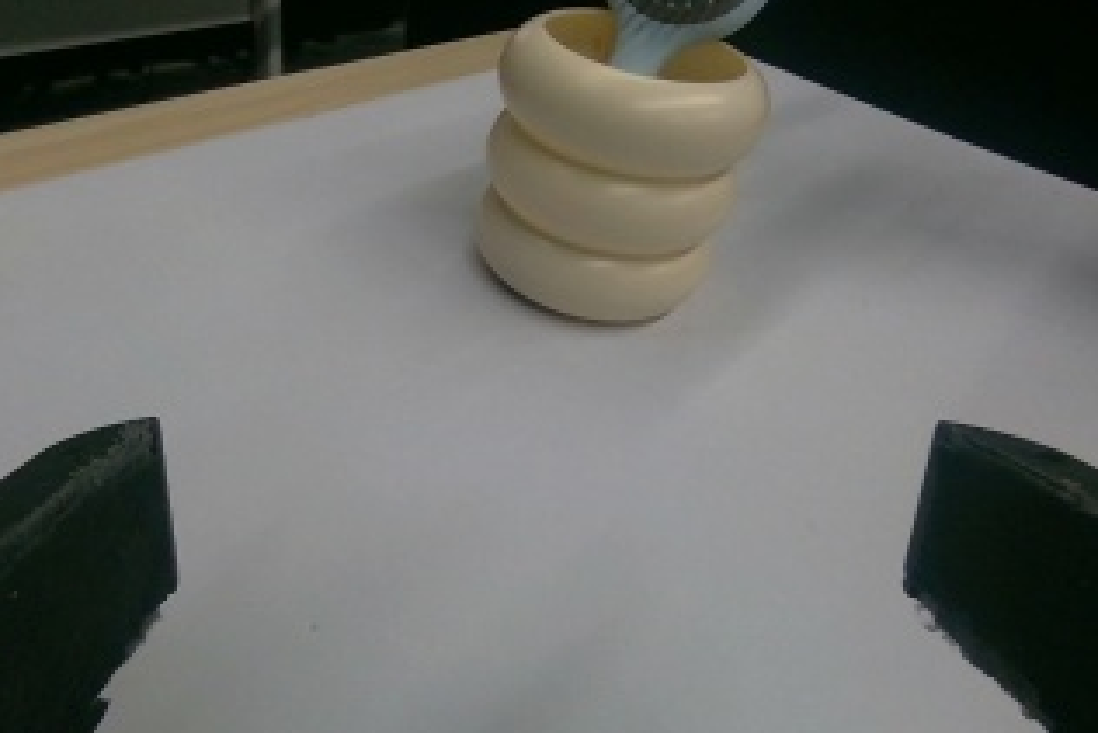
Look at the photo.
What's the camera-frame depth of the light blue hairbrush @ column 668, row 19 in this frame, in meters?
It's 0.281 m away.
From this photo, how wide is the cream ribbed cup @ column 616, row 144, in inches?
That'd be about 3.8 in.
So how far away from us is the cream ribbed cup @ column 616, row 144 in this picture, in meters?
0.260 m, roughly.
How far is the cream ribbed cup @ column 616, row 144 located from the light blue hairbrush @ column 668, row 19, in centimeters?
Approximately 6.3 cm.
